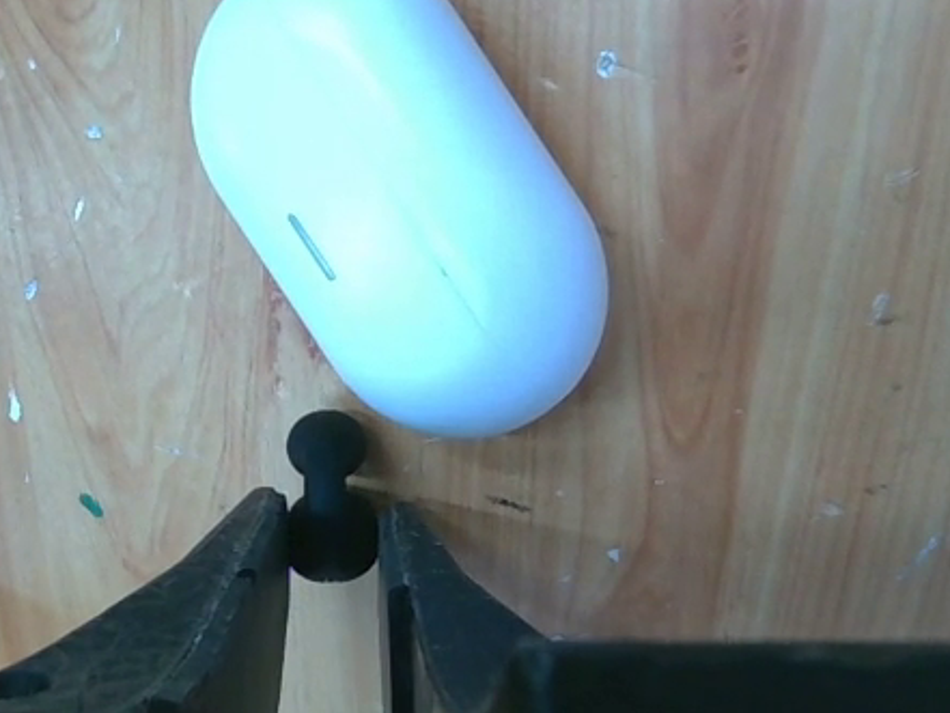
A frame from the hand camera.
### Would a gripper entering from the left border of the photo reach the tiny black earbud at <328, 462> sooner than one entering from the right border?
yes

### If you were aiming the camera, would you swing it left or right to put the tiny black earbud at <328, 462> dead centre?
left

